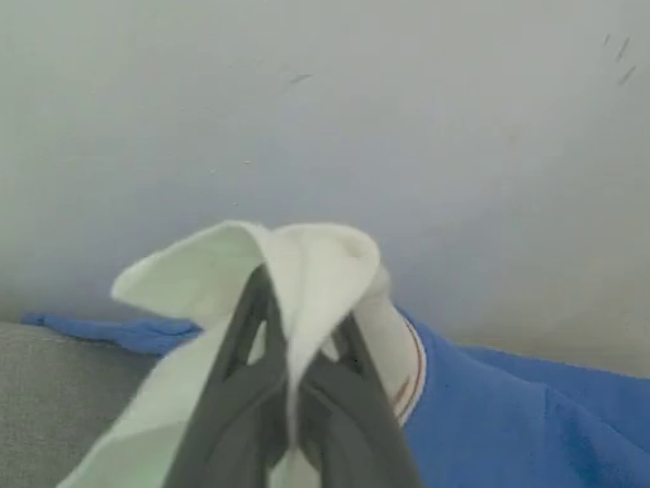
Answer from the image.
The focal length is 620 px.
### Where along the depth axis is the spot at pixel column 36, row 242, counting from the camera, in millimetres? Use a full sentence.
The z-distance from the camera to the spot at pixel column 36, row 242 is 405 millimetres.

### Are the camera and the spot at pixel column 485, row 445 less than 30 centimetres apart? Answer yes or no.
Yes.

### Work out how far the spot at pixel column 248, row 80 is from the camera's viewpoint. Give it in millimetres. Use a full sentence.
The spot at pixel column 248, row 80 appears at a camera distance of 320 millimetres.

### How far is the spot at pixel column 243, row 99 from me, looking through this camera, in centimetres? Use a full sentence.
The camera is separated from the spot at pixel column 243, row 99 by 33.1 centimetres.

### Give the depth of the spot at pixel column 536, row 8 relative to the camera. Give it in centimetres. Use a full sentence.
From where the picture was taken, the spot at pixel column 536, row 8 is about 29.9 centimetres away.

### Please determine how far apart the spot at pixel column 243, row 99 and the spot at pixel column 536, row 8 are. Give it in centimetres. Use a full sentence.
Taking depth into account, the spot at pixel column 243, row 99 and the spot at pixel column 536, row 8 are 15.5 centimetres apart.

